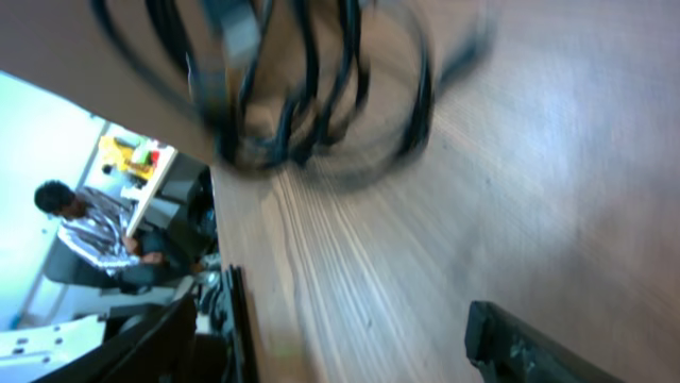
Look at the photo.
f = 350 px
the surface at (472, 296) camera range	25.2 centimetres
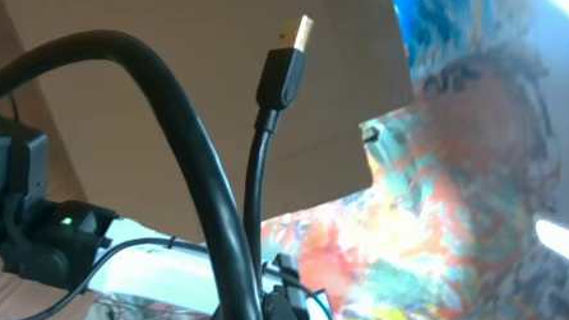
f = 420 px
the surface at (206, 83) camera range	89.9 centimetres
